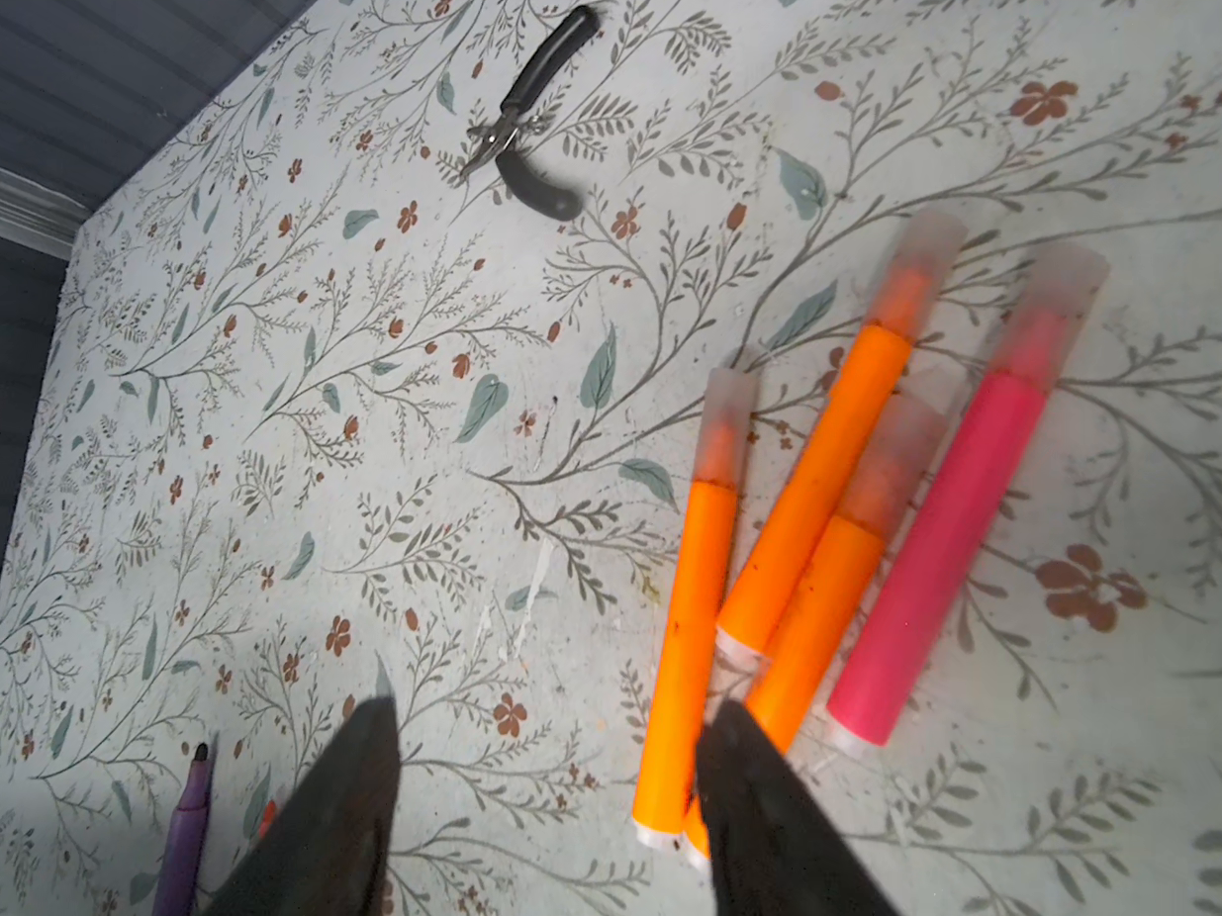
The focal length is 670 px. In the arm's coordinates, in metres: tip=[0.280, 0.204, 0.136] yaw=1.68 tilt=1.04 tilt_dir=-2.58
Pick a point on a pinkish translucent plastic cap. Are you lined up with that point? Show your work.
Pinkish translucent plastic cap: pixel (734, 387)
Where the gripper would land if lowered straight down: (800, 706)
Gap right in the image ≈ -0.009 m
Gap up in the image ≈ 0.091 m
Image right, in the arm's axes = (cos(yaw), sin(yaw)) = (cos(1.68), sin(1.68)) = (-0.109, 0.994)
Image up, in the arm's axes = (-sin(yaw), cos(yaw)) = (-0.994, -0.109)
Move = gap right × image right + gap up × image up = -0.009 × (-0.109, 0.994) + 0.091 × (-0.994, -0.109) = (-0.089, -0.019) m
New position = tip + move = (0.280, 0.204) + (-0.089, -0.019) = (0.191, 0.185) m
Distance to move = √((-0.089)² + (-0.019)²) = 0.091 m
Lined up (within 0.02 m)? 0.091 ≥ 0.02, so no
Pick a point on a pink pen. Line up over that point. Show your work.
Pink pen: pixel (932, 564)
Where the gripper would land if lowered straight down: (800, 706)
Gap right in the image ≈ 0.039 m
Gap up in the image ≈ 0.031 m
Image right, in the arm's axes = (cos(yaw), sin(yaw)) = (cos(1.68), sin(1.68)) = (-0.109, 0.994)
Image up, in the arm's axes = (-sin(yaw), cos(yaw)) = (-0.994, -0.109)
Move = gap right × image right + gap up × image up = 0.039 × (-0.109, 0.994) + 0.031 × (-0.994, -0.109) = (-0.035, 0.035) m
New position = tip + move = (0.280, 0.204) + (-0.035, 0.035) = (0.245, 0.239) m
Distance to move = √((-0.035)² + 0.035²) = 0.049 m
Lined up to begin with (within 0.02 m)? 0.049 ≥ 0.02, so no
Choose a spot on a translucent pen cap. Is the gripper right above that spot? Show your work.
Translucent pen cap: pixel (932, 238)
Where the gripper would land if lowered straight down: (800, 706)
Gap right in the image ≈ 0.058 m
Gap up in the image ≈ 0.113 m
Image right, in the arm's axes = (cos(yaw), sin(yaw)) = (cos(1.68), sin(1.68)) = (-0.109, 0.994)
Image up, in the arm's axes = (-sin(yaw), cos(yaw)) = (-0.994, -0.109)
Move = gap right × image right + gap up × image up = 0.058 × (-0.109, 0.994) + 0.113 × (-0.994, -0.109) = (-0.119, 0.045) m
New position = tip + move = (0.280, 0.204) + (-0.119, 0.045) = (0.161, 0.249) m
Distance to move = √((-0.119)² + 0.045²) = 0.127 m
Lined up (within 0.02 m)? 0.127 ≥ 0.02, so no
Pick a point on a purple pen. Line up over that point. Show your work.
Purple pen: pixel (173, 906)
Where the gripper would land if lowered straight down: (800, 706)
Gap right in the image ≈ -0.304 m
Gap up in the image ≈ -0.082 m
Image right, in the arm's axes = (cos(yaw), sin(yaw)) = (cos(1.68), sin(1.68)) = (-0.109, 0.994)
Image up, in the arm's axes = (-sin(yaw), cos(yaw)) = (-0.994, -0.109)
Move = gap right × image right + gap up × image up = -0.304 × (-0.109, 0.994) + (-0.082) × (-0.994, -0.109) = (0.115, -0.293) m
New position = tip + move = (0.280, 0.204) + (0.115, -0.293) = (0.395, -0.089) m
Distance to move = √(0.115² + (-0.293)²) = 0.315 m
Lined up to begin with (within 0.02 m)? 0.315 ≥ 0.02, so no
